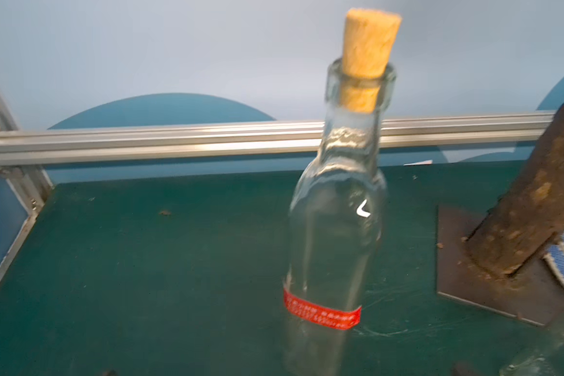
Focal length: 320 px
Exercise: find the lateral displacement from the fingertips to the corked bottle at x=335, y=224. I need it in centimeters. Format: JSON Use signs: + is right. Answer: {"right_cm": 2.9}
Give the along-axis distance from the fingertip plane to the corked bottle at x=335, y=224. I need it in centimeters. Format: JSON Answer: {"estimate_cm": 8.5}
